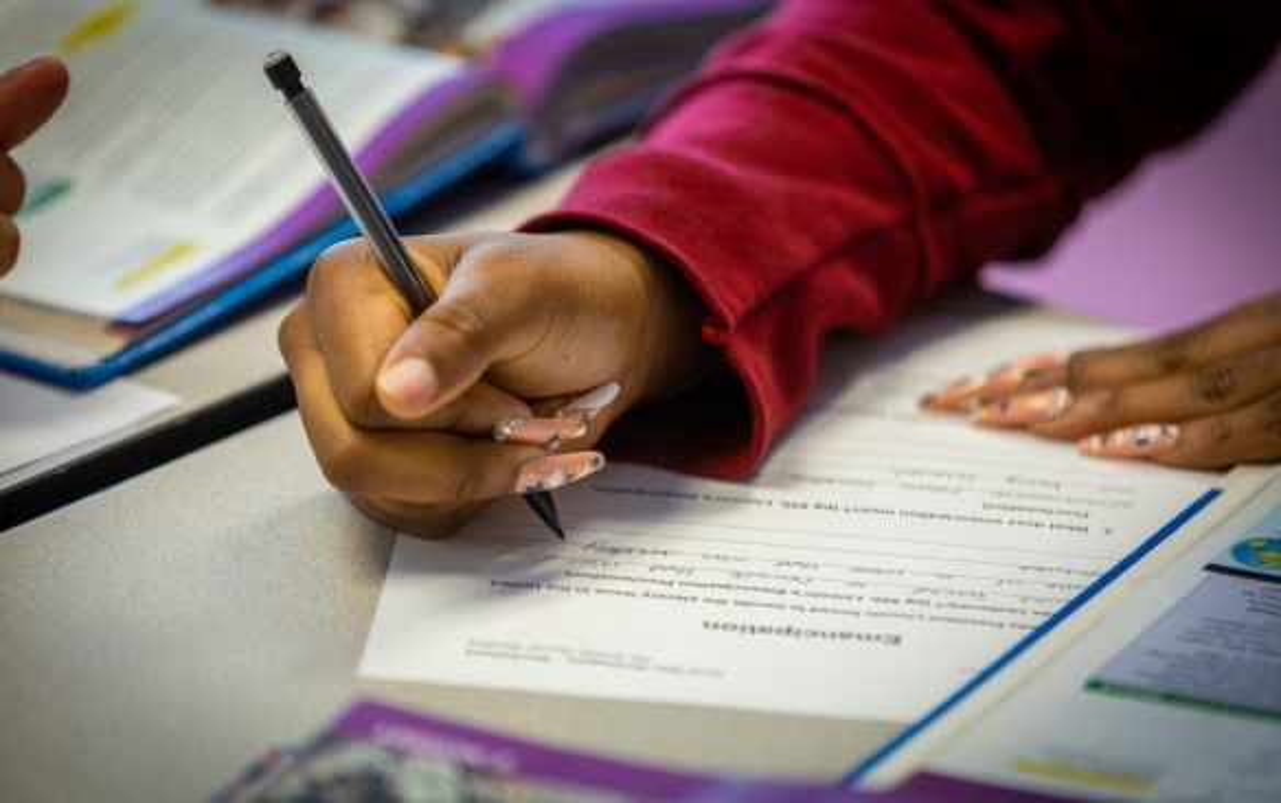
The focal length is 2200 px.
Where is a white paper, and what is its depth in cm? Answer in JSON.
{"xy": [788, 556], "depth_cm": 54.5}
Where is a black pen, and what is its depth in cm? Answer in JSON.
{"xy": [365, 213], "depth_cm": 52.2}
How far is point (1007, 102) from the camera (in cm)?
70.8
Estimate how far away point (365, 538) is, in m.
0.55
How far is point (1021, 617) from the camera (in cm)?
52.0
